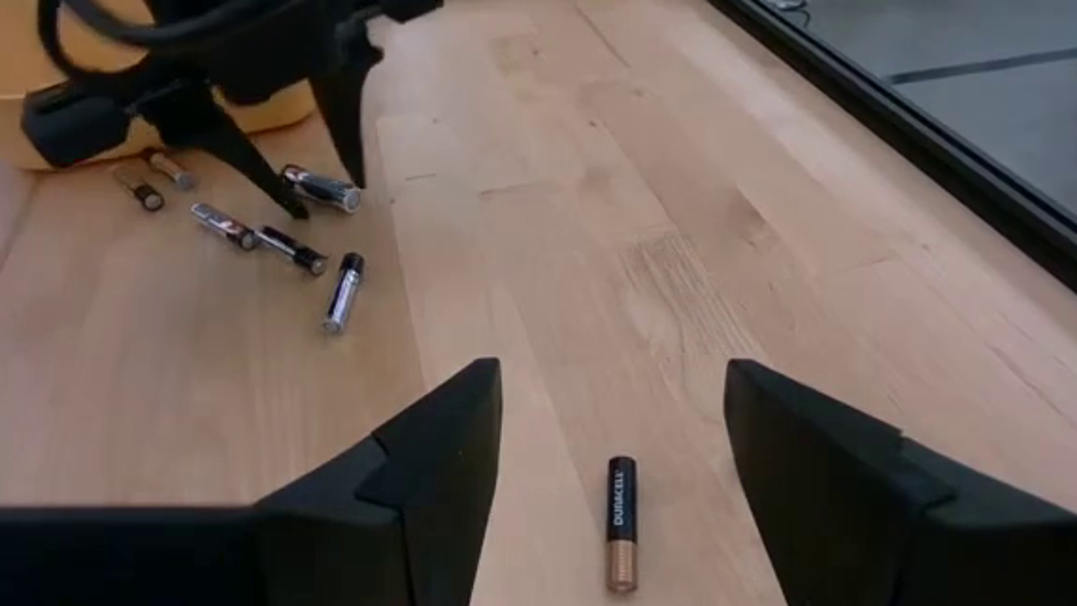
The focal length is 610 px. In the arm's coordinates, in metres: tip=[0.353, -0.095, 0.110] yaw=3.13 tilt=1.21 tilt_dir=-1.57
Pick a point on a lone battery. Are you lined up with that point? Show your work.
Lone battery: at (617, 521)
Going straight down, the gripper lands: below the image
Offset right in the image ≈ 0.006 m
Offset up in the image ≈ 0.030 m
Image right, in the arm's axes = (cos(yaw), sin(yaw)) = (cos(3.13), sin(3.13)) = (-1.000, 0.012)
Image up, in the arm's axes = (-sin(yaw), cos(yaw)) = (-0.012, -1.000)
Move = offset right × image right + offset up × image up = 0.006 × (-1.000, 0.012) + 0.030 × (-0.012, -1.000) = (-0.006, -0.030) m
Goal = tip + move = (0.353, -0.095) + (-0.006, -0.030) = (0.347, -0.125) m
Distance to move = √((-0.006)² + (-0.030)²) = 0.031 m
Lined up (within 0.02 m)? 0.031 ≥ 0.02, so no
